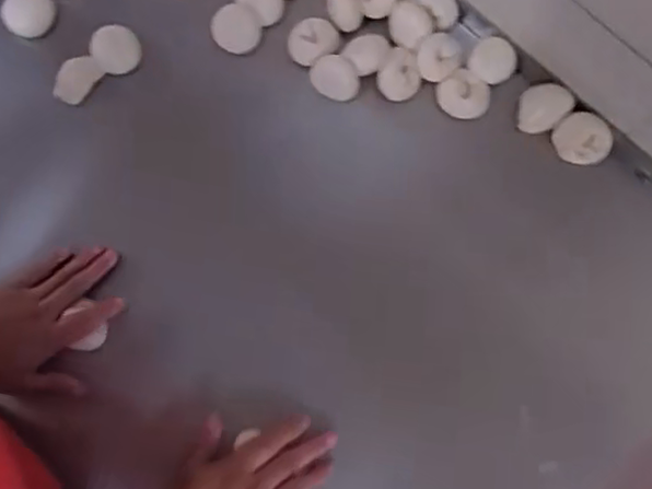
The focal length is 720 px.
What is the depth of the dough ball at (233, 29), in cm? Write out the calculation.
Edges: (236, 3), (236, 55)
Physical size ≈ 5.3 cm
Size in the image = 55 - 3 = 52 px
Depth = focal length · physical size / size in the image = 720 · 5.3 / 52 = 73.4 cm
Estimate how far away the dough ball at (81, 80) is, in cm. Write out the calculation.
Edges: (92, 57), (58, 100)
Physical size ≈ 5.5 cm
Size in the image = √((92 - 58)² + (100 - 57)²) = 55 px
Depth = focal length · physical size / size in the image = 720 · 5.5 / 55 = 72.0 cm
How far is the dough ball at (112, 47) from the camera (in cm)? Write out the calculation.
Edges: (89, 50), (142, 50)
Physical size ≈ 5.3 cm
Size in the image = 142 - 89 = 53 px
Depth = focal length · physical size / size in the image = 720 · 5.3 / 53 = 72.0 cm
